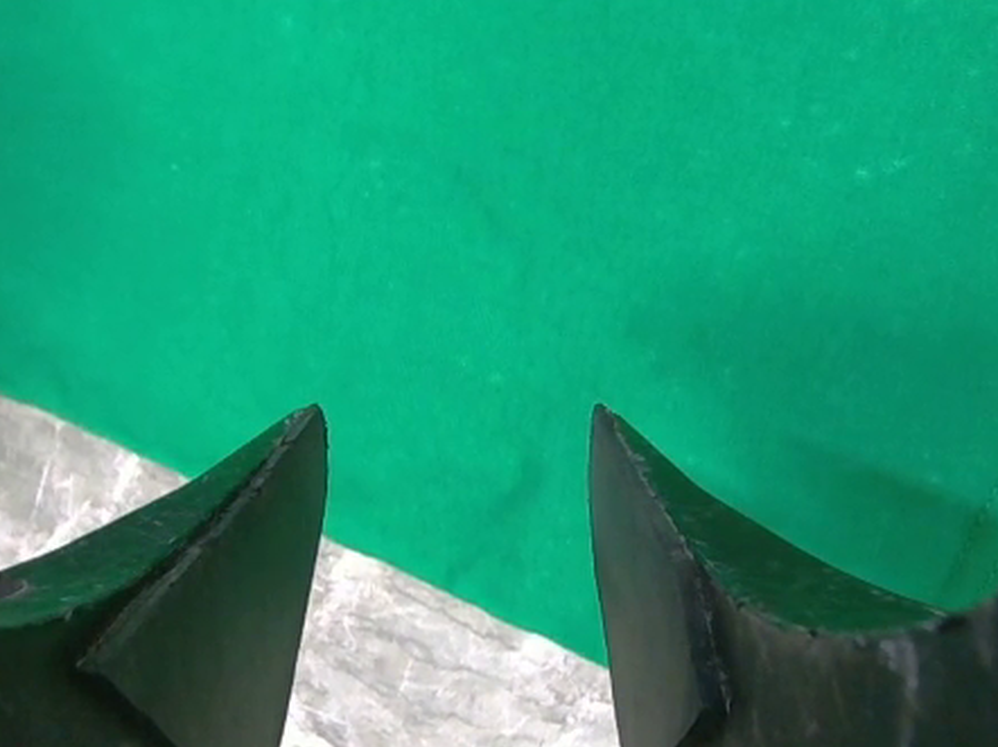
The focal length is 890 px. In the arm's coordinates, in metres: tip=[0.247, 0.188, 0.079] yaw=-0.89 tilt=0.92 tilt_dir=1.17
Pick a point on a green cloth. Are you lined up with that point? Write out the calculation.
Green cloth: pixel (750, 118)
Going straight down, the gripper lands at: (617, 379)
Error right in the picture ≈ 0.030 m
Error up in the picture ≈ 0.058 m
Picture right, in the arm's axes = (cos(yaw), sin(yaw)) = (cos(-0.89), sin(-0.89)) = (0.629, -0.777)
Picture up, in the arm's axes = (-sin(yaw), cos(yaw)) = (0.777, 0.629)
Move = error right × picture right + error up × picture up = 0.030 × (0.629, -0.777) + 0.058 × (0.777, 0.629) = (0.064, 0.013) m
Target = tip + move = (0.247, 0.188) + (0.064, 0.013) = (0.311, 0.201) m
Length of the move = √(0.064² + 0.013²) = 0.065 m
Lined up (within 0.02 m)? 0.065 ≥ 0.02, so no
